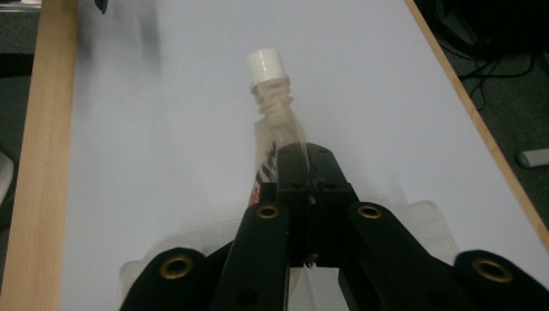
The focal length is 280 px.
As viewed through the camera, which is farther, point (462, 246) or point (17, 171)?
point (17, 171)

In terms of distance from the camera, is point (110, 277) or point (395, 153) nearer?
point (110, 277)

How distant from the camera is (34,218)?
0.279 m

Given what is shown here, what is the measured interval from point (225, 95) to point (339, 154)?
0.513 feet

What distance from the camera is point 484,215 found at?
330mm

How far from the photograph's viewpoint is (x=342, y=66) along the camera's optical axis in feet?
1.291

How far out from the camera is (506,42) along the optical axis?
1.327 meters

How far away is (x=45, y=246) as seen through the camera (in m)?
0.270

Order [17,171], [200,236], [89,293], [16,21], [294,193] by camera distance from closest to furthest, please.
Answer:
[294,193], [200,236], [89,293], [17,171], [16,21]

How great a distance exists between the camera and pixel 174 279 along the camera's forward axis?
0.055 meters

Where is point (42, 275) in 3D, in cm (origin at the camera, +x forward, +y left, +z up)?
(26.0, 21.6, -11.2)

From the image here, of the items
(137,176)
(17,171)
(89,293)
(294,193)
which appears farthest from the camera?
(17,171)

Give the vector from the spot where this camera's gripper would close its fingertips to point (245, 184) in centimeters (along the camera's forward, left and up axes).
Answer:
(19.1, 4.0, -2.5)

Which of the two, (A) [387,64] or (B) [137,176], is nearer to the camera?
(B) [137,176]

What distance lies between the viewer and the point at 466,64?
4.504ft

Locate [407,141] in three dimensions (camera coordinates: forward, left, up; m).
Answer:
(0.357, -0.170, 0.017)

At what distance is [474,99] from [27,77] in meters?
1.564

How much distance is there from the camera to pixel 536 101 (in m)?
1.339

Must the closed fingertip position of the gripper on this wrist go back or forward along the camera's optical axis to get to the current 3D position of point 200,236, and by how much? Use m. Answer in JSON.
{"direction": "forward", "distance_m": 0.110}

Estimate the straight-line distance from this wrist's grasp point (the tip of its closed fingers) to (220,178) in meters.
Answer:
0.203

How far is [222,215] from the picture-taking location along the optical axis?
28.7 cm

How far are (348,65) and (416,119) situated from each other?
11.8 cm

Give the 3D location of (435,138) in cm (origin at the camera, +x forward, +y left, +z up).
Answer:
(36.6, -21.1, 2.2)

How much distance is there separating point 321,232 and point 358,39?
0.408 m

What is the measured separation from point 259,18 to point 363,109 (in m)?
0.200

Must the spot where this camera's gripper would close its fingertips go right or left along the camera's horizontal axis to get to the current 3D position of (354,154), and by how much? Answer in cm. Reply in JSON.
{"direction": "right", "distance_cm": 8.7}

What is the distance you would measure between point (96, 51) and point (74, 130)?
11.1 centimetres
